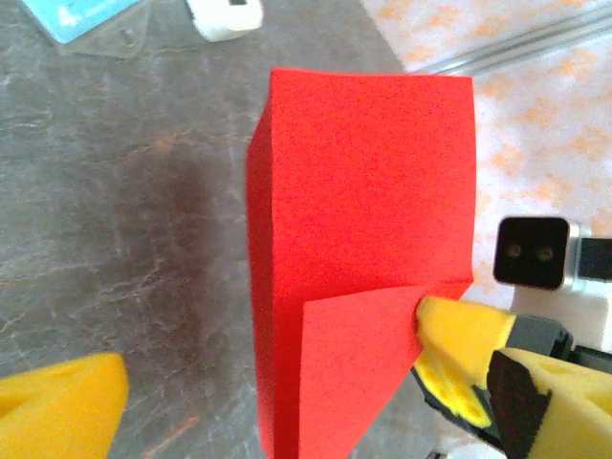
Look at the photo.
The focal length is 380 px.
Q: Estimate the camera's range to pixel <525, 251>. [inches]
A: 9 in from the camera.
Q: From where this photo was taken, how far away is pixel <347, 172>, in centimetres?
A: Pixel <347, 172> sits about 16 cm away.
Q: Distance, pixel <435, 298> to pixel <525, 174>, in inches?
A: Best guess: 24 in.
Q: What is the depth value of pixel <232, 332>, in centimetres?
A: The depth is 26 cm.
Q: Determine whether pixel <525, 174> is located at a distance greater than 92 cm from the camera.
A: No
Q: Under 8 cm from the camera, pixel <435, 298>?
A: No
